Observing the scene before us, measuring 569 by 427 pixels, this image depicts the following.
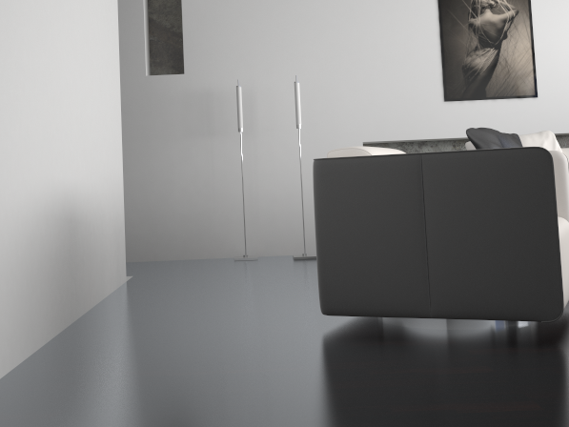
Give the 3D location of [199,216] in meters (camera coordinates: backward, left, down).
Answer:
(-6.70, 0.68, 0.02)

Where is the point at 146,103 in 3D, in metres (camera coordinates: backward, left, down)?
(-6.65, 1.11, -0.88)

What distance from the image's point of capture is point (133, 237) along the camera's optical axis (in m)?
6.68

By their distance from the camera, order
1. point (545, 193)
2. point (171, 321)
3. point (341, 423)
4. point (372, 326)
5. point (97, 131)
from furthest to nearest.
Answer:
1. point (97, 131)
2. point (171, 321)
3. point (372, 326)
4. point (545, 193)
5. point (341, 423)

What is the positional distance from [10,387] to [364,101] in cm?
466

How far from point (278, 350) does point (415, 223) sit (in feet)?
2.32

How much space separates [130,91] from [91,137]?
2506 mm

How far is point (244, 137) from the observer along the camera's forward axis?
6.69 metres

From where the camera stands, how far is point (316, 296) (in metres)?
4.26

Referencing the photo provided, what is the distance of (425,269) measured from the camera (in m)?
3.18

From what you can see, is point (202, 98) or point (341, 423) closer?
point (341, 423)

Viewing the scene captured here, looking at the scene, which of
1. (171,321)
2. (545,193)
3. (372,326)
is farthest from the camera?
(171,321)

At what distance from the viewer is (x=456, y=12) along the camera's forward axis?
265 inches

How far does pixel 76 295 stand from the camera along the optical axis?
3.80 m

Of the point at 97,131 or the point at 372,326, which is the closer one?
the point at 372,326

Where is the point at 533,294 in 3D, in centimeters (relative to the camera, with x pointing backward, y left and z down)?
(-304, -87, 28)

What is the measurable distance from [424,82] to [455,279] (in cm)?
385

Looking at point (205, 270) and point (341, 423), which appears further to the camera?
point (205, 270)

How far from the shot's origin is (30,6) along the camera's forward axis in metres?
3.07

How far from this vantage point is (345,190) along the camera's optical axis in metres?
3.28

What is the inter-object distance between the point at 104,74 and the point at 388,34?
2842 millimetres

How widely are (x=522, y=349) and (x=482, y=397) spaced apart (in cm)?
64

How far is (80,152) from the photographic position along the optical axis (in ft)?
13.0
